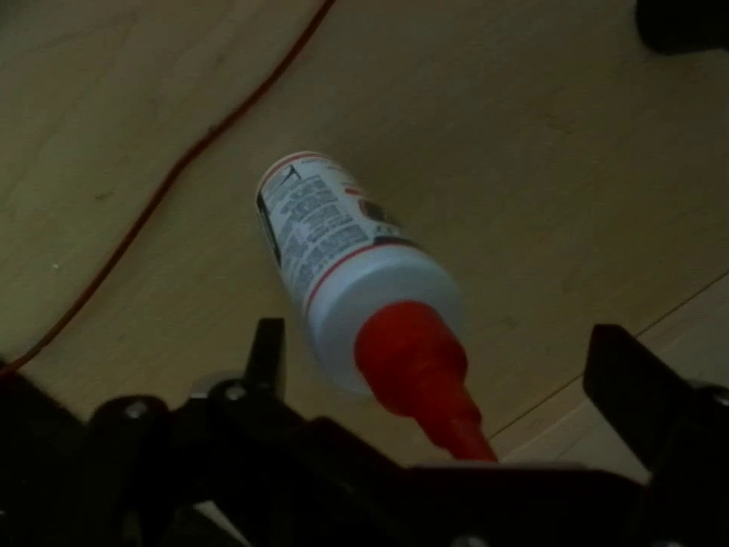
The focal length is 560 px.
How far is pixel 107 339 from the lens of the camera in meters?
0.224

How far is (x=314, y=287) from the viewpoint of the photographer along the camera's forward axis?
5.74 inches

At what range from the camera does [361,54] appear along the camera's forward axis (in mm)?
204

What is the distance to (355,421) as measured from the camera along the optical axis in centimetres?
29.0

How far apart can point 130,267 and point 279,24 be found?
0.106m

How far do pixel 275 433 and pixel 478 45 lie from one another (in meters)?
0.177

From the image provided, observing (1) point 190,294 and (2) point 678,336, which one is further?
(2) point 678,336

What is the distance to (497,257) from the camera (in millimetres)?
267

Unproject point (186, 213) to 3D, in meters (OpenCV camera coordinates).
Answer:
(-0.068, -0.023, 0.210)

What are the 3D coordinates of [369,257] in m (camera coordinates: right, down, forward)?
(0.001, -0.004, 0.143)

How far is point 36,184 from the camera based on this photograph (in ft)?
0.621

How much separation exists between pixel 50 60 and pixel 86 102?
1.6 centimetres

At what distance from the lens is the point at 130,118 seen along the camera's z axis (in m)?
0.189

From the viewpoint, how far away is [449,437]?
0.121m

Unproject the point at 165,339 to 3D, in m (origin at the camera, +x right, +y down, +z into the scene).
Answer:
(-0.084, 0.028, 0.232)

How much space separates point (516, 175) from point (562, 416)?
0.545 feet

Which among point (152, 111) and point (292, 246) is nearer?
point (292, 246)

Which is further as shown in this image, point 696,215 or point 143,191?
point 696,215

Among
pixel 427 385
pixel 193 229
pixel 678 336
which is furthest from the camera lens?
pixel 678 336

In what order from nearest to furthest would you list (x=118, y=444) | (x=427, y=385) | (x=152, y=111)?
(x=118, y=444) → (x=427, y=385) → (x=152, y=111)

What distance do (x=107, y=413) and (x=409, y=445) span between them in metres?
0.232

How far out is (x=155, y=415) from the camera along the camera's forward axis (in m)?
0.103
